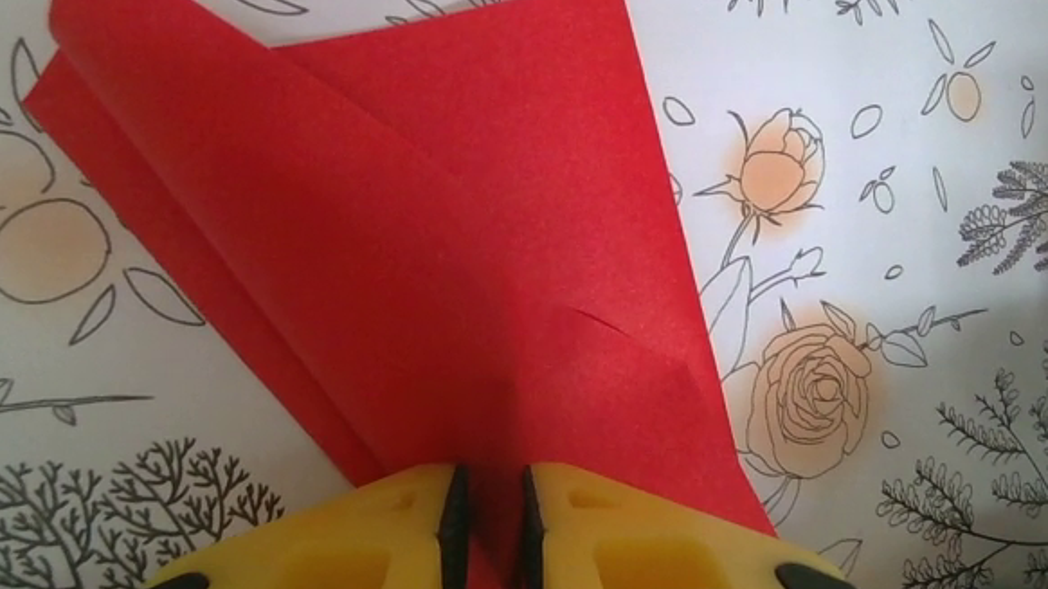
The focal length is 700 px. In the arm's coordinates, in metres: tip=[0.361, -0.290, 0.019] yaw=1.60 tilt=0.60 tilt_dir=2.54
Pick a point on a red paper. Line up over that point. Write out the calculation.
Red paper: pixel (422, 220)
Spot straight below the gripper: (491, 492)
Gap right in the picture ~ -0.010 m
Gap up in the picture ~ 0.036 m
Picture right, in the arm's axes = (cos(yaw), sin(yaw)) = (cos(1.60), sin(1.60)) = (-0.029, 1.000)
Picture up, in the arm's axes = (-sin(yaw), cos(yaw)) = (-1.000, -0.029)
Move = gap right * picture right + gap up * picture up = -0.010 * (-0.029, 1.000) + 0.036 * (-1.000, -0.029) = (-0.036, -0.011) m
New position = tip + move = (0.361, -0.290) + (-0.036, -0.011) = (0.325, -0.301) m
Length of the move = sqrt((-0.036)**2 + (-0.011)**2) = 0.038 m
Lined up before the move (within 0.02 m)? 0.038 >= 0.02, so no
